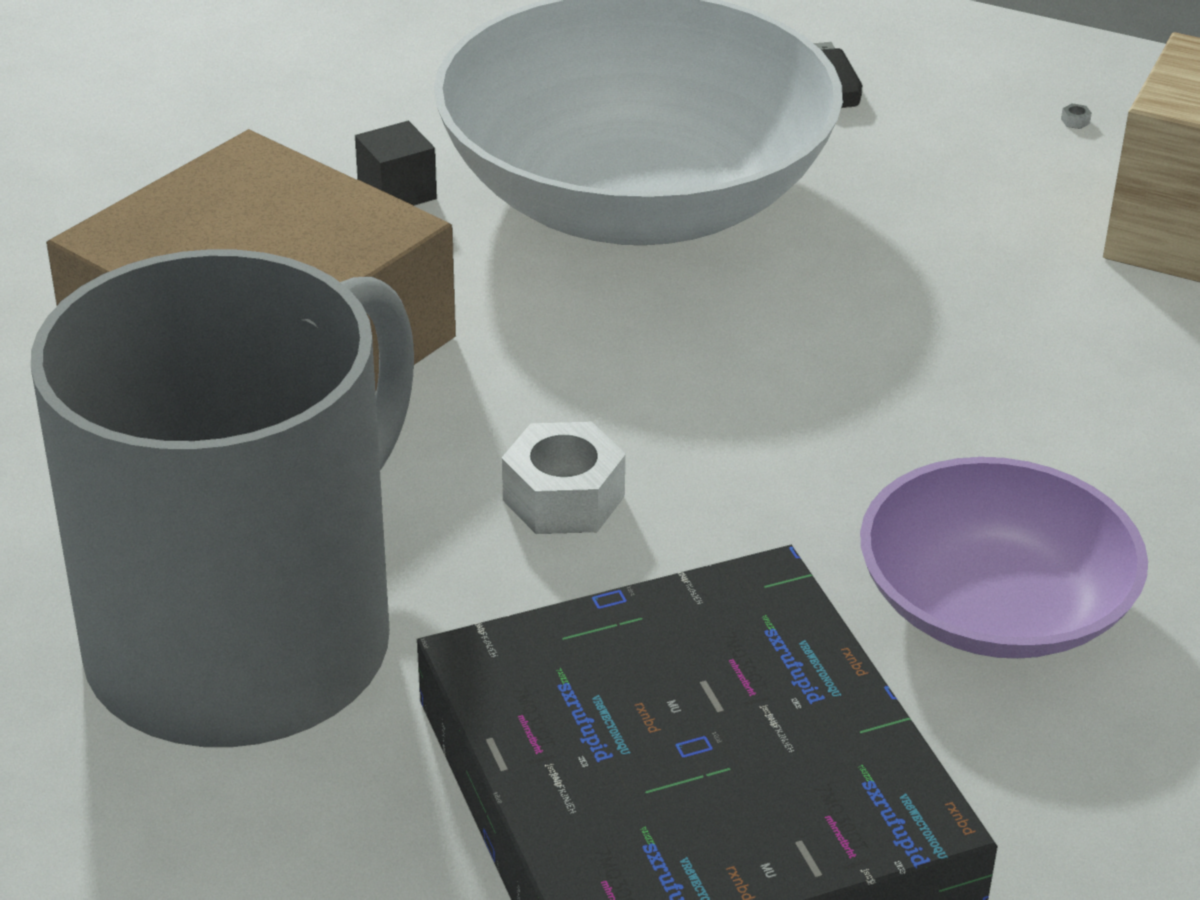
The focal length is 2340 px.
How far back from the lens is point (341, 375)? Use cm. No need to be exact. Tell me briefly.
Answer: 63 cm.
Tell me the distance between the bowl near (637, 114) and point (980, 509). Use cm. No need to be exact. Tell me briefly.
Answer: Estimated: 25 cm.
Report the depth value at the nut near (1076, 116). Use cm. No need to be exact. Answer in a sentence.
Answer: I'd say 88 cm.
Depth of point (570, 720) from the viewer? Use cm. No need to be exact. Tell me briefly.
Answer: Approximately 60 cm.
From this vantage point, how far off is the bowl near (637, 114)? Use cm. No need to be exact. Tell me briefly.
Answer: Roughly 87 cm.
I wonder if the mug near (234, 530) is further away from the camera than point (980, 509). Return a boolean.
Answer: false
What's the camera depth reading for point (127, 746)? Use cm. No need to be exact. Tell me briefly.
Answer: Somewhere near 62 cm.
